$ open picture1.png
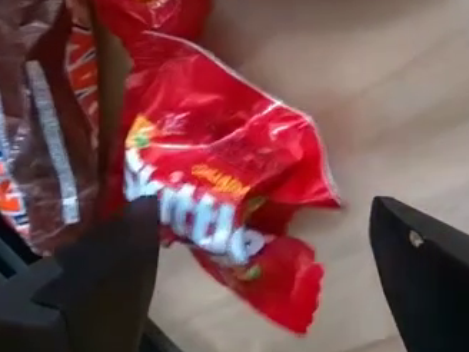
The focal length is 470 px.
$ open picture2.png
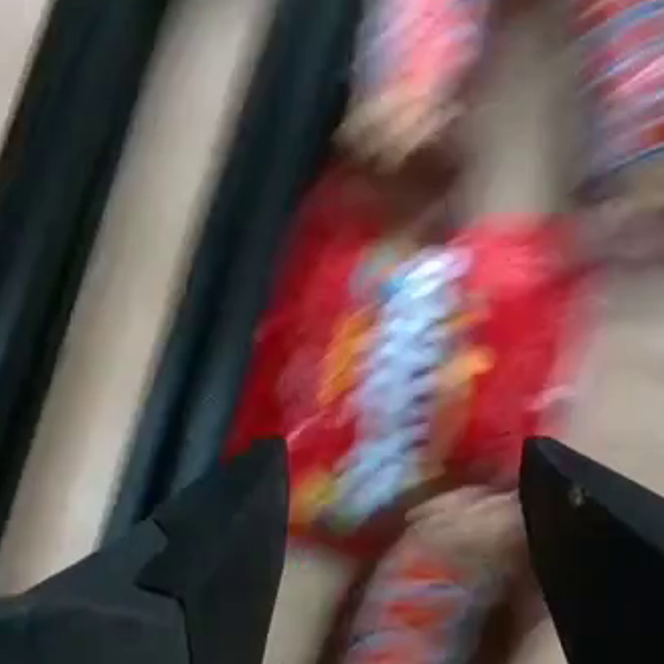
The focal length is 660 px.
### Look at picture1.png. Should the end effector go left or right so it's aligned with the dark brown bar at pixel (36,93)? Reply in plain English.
That's left.

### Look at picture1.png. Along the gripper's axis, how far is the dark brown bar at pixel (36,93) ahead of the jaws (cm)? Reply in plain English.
It's 1.0 cm.

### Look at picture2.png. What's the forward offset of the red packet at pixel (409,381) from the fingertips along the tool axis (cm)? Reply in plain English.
3.5 cm from the fingertips.

